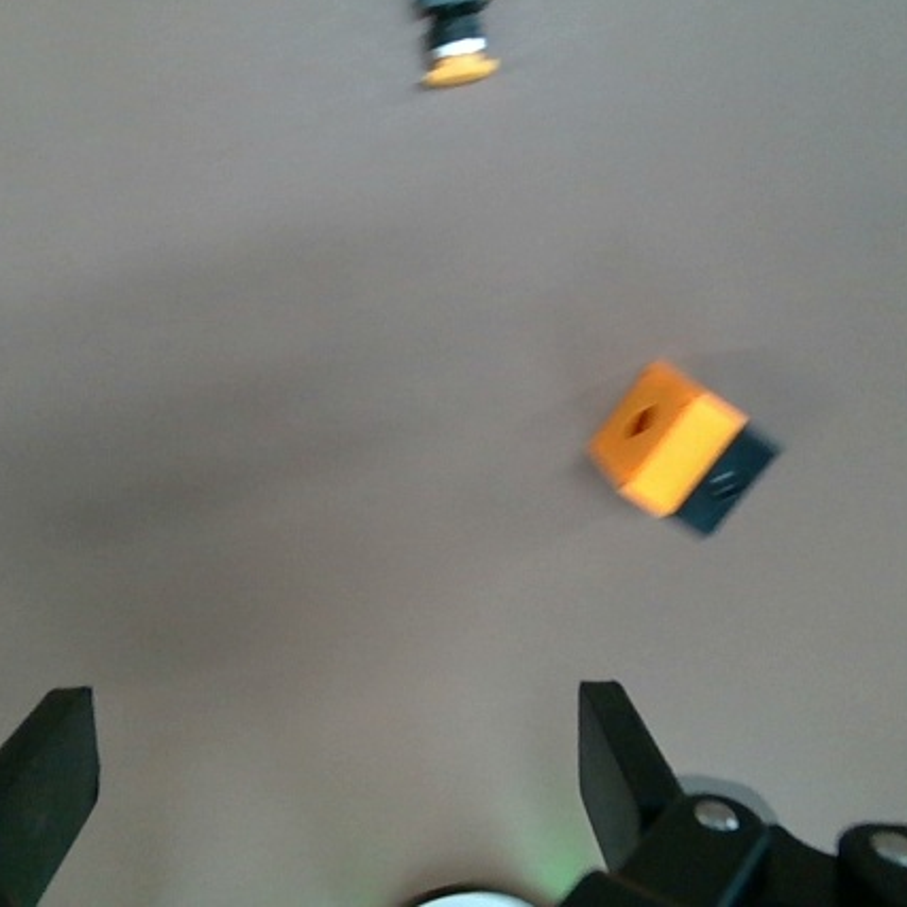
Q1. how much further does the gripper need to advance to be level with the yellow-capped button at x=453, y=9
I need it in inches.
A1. 11.9 inches

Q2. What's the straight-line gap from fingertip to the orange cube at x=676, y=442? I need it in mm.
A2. 357 millimetres

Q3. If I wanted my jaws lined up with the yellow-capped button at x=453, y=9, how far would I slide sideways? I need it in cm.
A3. right: 4.7 centimetres

